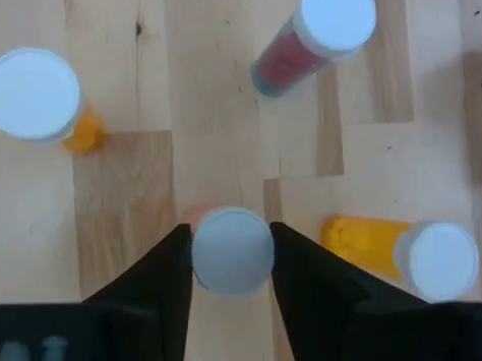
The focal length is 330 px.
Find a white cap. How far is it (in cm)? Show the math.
Pixel: (29, 84)
Opposite edges: (31, 48), (31, 140)
Span in the image = 140 - 48 = 92 px
True span ~ 2.5 cm
Distance = focal length * true span / span in the image = 330 * 2.5 / 92 = 9.0 cm
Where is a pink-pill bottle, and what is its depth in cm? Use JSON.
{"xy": [328, 28], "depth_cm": 10.2}
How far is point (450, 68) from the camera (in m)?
0.180
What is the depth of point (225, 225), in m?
0.093
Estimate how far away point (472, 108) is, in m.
0.181
